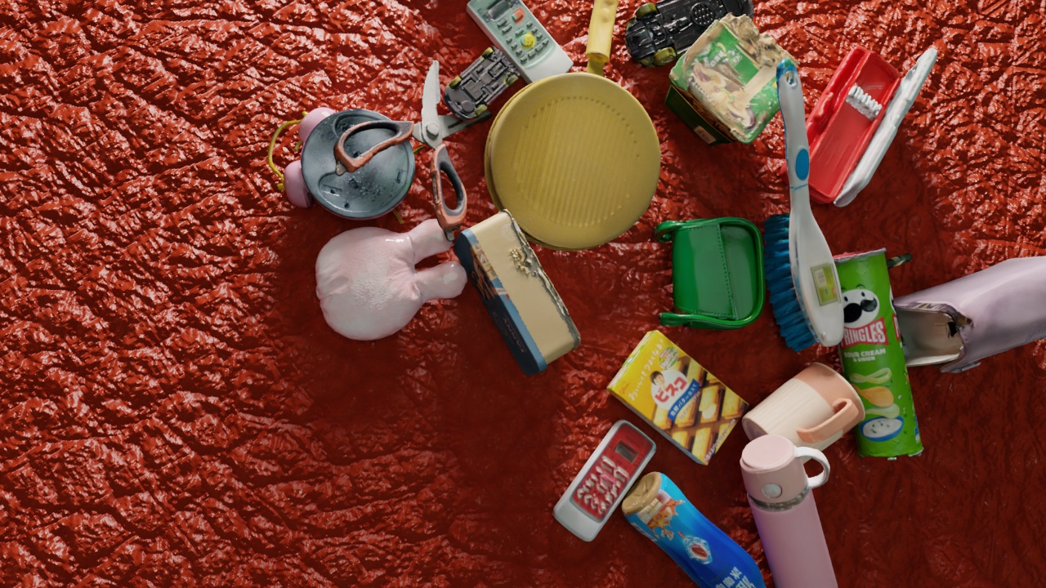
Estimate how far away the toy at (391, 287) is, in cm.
80.0
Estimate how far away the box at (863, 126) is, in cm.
87.9
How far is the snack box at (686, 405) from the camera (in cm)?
84.9
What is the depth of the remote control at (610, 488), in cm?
83.4
